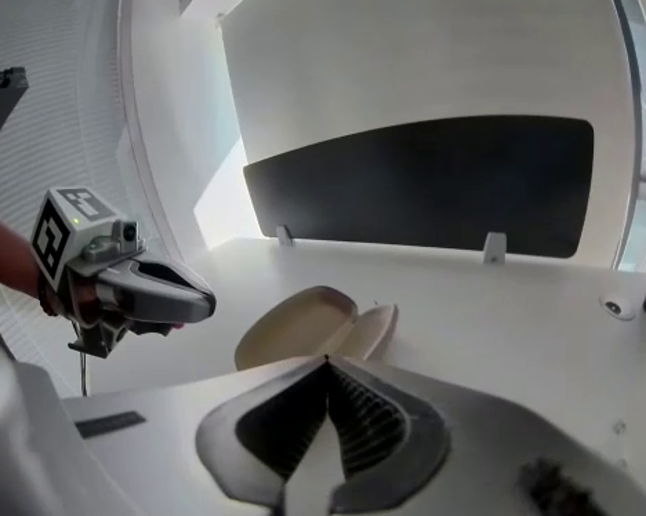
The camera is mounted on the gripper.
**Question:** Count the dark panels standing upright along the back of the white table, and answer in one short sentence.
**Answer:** There is one dark panel.

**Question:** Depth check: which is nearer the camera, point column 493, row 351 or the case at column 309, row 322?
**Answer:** Point column 493, row 351 is closest.

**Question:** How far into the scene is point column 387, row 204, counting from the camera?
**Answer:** That's 16 in.

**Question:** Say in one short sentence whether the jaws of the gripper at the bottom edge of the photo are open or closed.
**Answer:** The gripper's jaws are closed, with their tips touching.

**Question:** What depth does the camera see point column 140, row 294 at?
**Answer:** 5 in.

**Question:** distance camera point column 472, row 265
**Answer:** It's roughly 13 in from the lens.

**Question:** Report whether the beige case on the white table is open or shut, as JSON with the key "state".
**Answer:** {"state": "open"}

